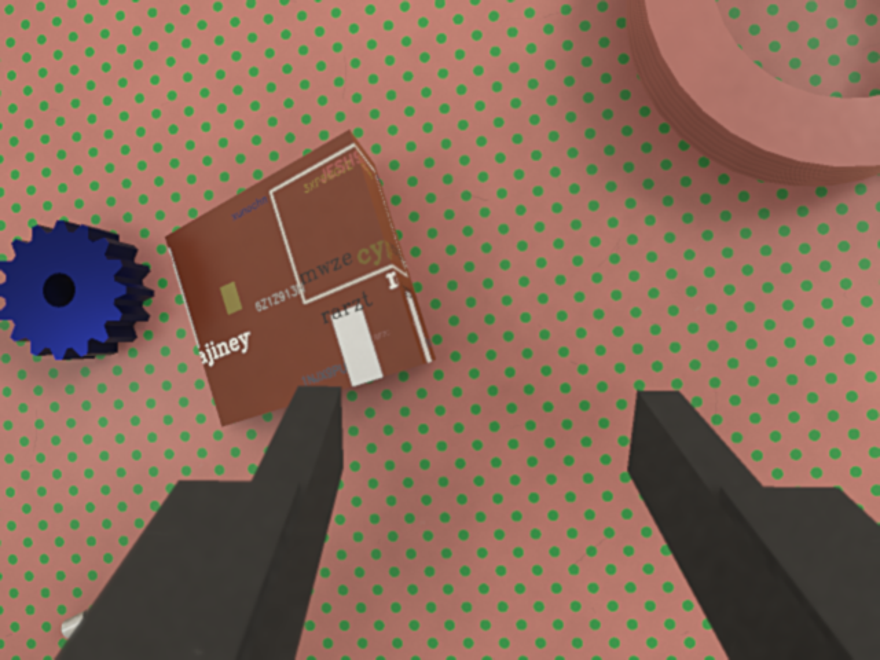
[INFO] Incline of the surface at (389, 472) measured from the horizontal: 0 deg
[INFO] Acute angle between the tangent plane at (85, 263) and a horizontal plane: 0 deg
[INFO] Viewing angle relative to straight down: 5 deg
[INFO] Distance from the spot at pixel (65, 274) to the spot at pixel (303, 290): 8.3 centimeters
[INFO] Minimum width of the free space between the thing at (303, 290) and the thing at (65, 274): 0.8 centimeters
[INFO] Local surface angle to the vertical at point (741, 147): 0 deg
